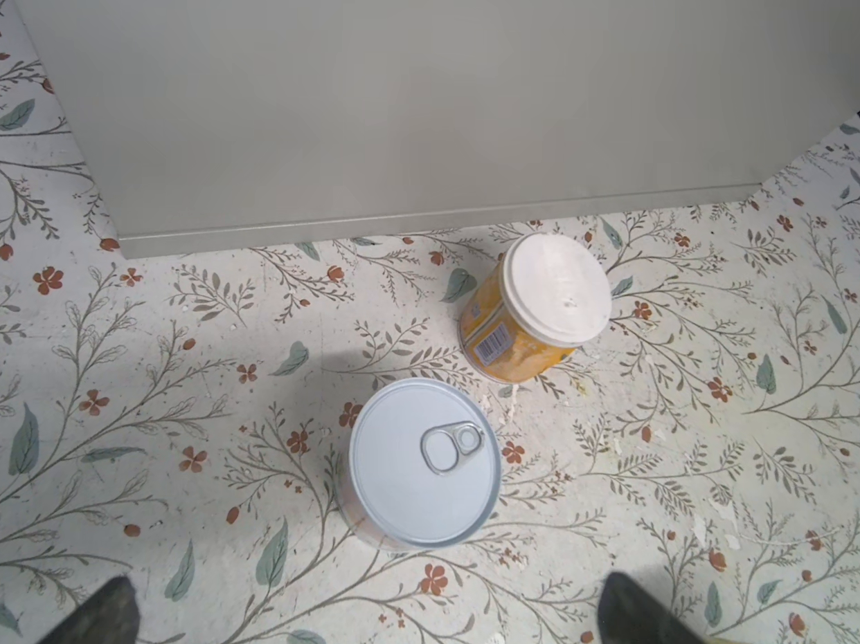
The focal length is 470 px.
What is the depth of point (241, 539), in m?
0.247
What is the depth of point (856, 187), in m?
0.482
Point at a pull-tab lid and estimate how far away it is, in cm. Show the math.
Position in the image: (422, 436)
Edges: (350, 462), (499, 462)
Size in the image = 499 - 350 = 149 px
Actual size ~ 7.3 cm
Distance from the camera = focal length * actual size / size in the image = 470 * 7.3 / 149 = 23.0 cm
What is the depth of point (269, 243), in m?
0.317
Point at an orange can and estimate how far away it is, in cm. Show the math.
Position in the image: (538, 307)
Edges: (499, 264), (568, 356)
Size in the image = sqrt((568 - 499)**2 + (356 - 264)**2) = 115 px
Actual size ~ 6.1 cm
Distance from the camera = focal length * actual size / size in the image = 470 * 6.1 / 115 = 24.9 cm
